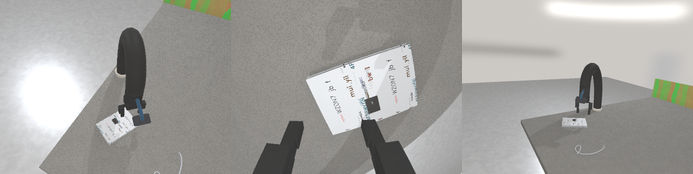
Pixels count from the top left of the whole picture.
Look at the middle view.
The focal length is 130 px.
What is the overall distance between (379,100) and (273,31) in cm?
21.7

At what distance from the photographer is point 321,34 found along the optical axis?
193mm

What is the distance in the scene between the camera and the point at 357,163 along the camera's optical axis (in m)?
0.317

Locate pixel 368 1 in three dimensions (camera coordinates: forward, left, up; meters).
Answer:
(0.179, -0.038, 0.133)

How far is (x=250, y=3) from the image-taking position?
0.156 m

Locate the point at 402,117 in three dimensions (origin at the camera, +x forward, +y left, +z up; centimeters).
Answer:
(26.9, -12.3, -6.5)

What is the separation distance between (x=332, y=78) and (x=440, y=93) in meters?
0.245

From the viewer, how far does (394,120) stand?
0.270 meters

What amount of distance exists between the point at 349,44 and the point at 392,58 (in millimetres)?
72

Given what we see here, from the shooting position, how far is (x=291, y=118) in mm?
247

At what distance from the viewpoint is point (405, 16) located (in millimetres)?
192

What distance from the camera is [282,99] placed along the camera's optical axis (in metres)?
0.229

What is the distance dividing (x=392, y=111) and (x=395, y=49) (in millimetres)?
115

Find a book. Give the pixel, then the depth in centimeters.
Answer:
(366, 89), 22.1 centimeters

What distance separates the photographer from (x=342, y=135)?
0.895 ft
